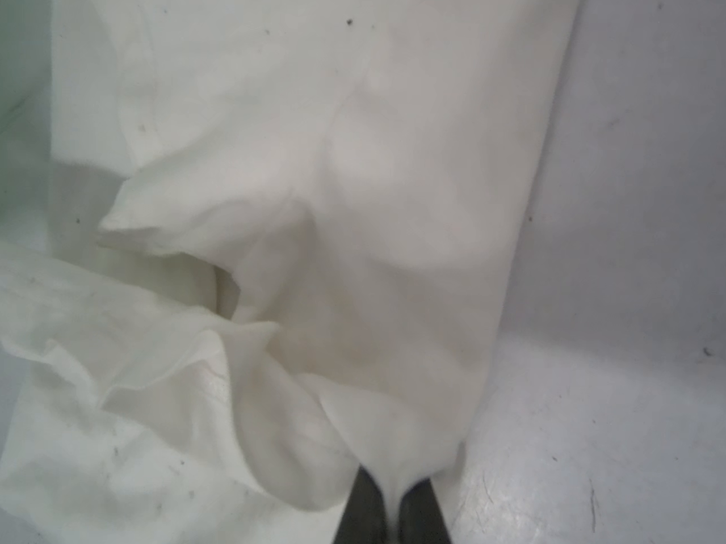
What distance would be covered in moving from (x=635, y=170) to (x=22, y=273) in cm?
22.5

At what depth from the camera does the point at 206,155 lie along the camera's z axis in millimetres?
157

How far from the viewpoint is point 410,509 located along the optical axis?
0.074 meters

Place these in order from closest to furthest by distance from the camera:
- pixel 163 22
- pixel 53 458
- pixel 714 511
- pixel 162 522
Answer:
1. pixel 714 511
2. pixel 163 22
3. pixel 162 522
4. pixel 53 458

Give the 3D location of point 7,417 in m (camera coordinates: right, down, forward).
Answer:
(-0.228, 0.087, 0.270)

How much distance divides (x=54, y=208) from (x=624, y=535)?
29.4 centimetres

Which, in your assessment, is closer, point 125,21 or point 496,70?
point 496,70

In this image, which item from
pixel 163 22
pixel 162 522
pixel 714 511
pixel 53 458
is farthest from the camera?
pixel 53 458

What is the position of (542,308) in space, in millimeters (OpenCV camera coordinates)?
(60, 11, 124)

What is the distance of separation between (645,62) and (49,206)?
11.15 inches

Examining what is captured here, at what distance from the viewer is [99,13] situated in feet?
0.605

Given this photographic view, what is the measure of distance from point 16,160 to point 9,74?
0.150 feet

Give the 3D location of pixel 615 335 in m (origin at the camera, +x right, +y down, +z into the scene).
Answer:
(0.080, 0.019, 0.116)

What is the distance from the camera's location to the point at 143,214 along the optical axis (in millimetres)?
169

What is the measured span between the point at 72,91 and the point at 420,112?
18.8 cm

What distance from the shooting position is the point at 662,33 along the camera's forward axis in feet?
0.333

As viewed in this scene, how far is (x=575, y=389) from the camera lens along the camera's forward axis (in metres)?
0.123

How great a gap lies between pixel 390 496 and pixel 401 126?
101 millimetres

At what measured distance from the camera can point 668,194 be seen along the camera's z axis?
0.347 feet

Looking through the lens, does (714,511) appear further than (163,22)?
No

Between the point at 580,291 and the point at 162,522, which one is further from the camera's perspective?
the point at 162,522

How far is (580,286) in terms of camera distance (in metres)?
0.119

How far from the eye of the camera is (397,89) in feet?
0.414
